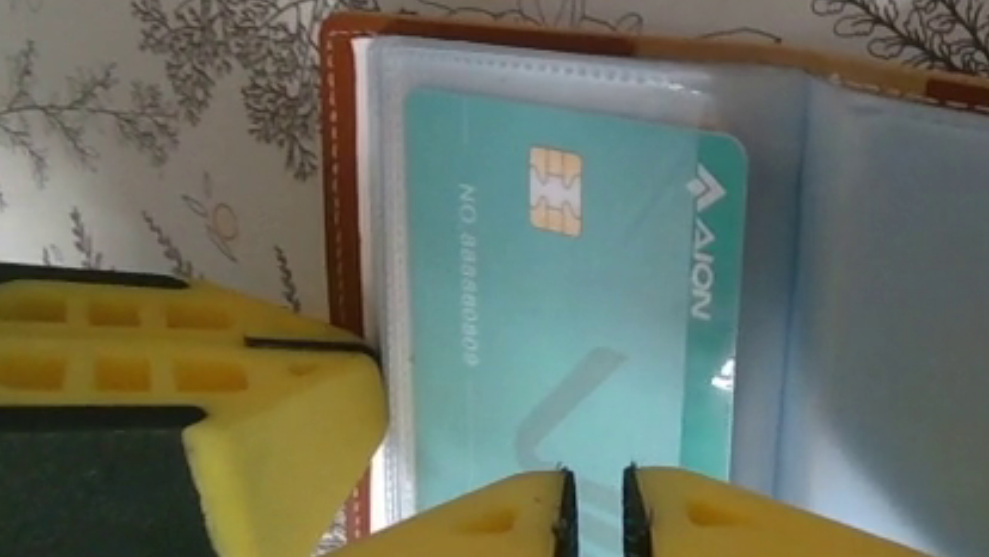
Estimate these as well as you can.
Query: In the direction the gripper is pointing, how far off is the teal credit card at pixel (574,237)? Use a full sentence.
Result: Ignoring sideways offset, the teal credit card is ahead of the fingertips along the gripper's axis by 35 millimeters.
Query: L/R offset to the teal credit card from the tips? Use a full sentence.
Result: Measured left/right from the fingertips, the teal credit card sits 3 millimeters left.
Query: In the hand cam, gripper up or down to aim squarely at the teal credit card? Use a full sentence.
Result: In this camera frame, the fingers aim at the teal credit card once they move up.
